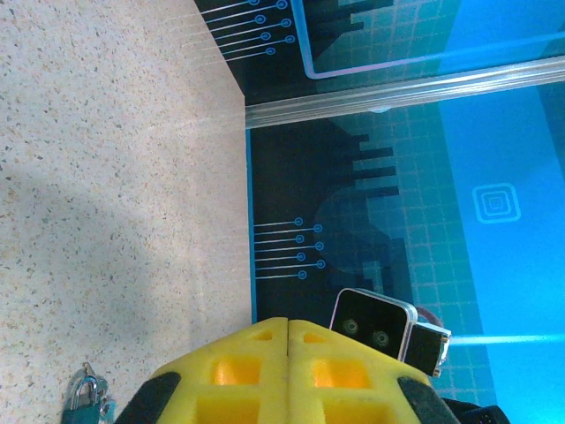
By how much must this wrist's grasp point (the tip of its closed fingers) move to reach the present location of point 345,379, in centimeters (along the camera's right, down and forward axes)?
(1.2, 0.1, -2.1)

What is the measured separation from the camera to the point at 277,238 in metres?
0.720

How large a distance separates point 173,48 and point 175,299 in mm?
299

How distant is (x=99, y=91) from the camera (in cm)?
27.4

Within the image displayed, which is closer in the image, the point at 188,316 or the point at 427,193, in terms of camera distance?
the point at 188,316

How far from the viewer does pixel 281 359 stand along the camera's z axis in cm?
6.9

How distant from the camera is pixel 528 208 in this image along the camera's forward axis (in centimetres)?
64.0

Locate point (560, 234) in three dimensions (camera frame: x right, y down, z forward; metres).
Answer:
(0.505, 0.042, 0.619)

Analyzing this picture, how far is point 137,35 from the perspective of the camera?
339 mm

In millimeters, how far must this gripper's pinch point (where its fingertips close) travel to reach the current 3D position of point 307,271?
606

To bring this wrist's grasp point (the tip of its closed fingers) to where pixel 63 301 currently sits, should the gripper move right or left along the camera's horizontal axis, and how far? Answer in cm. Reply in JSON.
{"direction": "left", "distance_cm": 14.2}

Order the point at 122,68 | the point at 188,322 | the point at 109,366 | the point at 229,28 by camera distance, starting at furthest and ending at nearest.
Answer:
the point at 229,28 → the point at 188,322 → the point at 122,68 → the point at 109,366

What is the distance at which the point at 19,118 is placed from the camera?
201 mm

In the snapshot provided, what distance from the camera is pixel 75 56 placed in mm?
251

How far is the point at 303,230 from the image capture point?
2.343 feet

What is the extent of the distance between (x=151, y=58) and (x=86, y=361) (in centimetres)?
29.5

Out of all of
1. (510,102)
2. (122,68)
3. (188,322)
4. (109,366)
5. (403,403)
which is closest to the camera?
(403,403)

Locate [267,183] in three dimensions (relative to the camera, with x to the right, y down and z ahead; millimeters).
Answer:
(-34, -62, 757)

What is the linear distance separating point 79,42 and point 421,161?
0.625m

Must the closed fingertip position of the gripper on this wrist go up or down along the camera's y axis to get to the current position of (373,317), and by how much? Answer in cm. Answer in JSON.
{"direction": "down", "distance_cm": 2.5}

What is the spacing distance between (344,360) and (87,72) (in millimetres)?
288

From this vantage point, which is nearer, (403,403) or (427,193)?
(403,403)

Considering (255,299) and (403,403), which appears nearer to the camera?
(403,403)

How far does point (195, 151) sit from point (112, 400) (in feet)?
0.975

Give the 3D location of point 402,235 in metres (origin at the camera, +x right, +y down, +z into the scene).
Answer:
(0.235, 0.047, 0.674)

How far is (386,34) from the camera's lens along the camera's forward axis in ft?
1.960

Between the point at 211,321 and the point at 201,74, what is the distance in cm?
35.0
